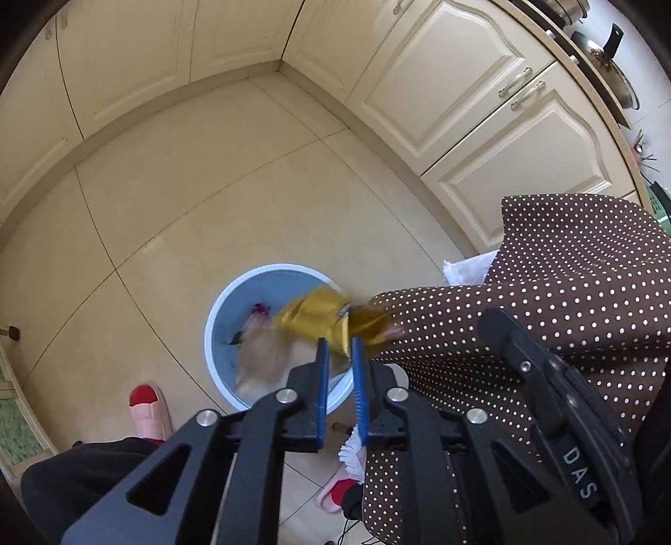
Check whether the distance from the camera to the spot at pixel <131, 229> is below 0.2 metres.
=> No
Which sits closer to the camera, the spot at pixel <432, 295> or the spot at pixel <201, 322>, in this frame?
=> spot at pixel <432, 295>
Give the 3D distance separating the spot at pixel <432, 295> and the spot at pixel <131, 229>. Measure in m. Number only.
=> 0.718
